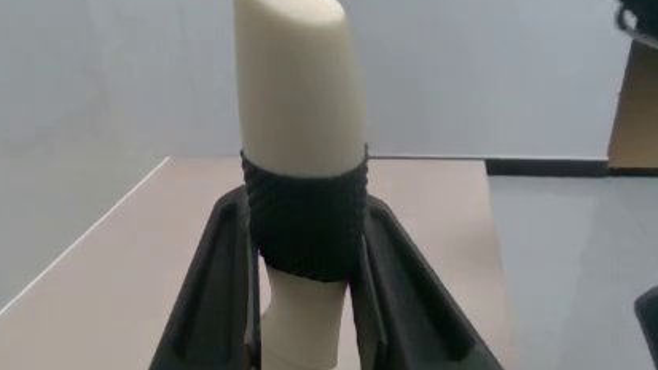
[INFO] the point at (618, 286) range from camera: 179.6cm
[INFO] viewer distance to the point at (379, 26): 174.5cm
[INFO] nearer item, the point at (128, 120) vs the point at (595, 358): The point at (128, 120)
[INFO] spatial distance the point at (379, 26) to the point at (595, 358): 118.9cm
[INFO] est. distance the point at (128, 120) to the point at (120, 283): 35.2cm
